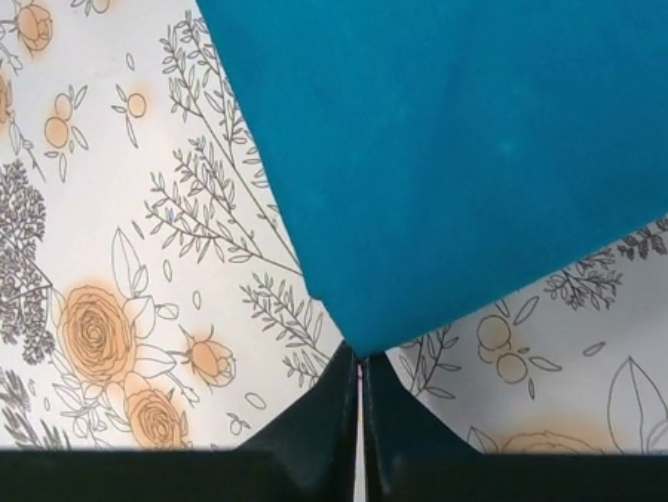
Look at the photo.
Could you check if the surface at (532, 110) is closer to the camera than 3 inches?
No
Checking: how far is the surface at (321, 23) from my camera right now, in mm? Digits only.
162
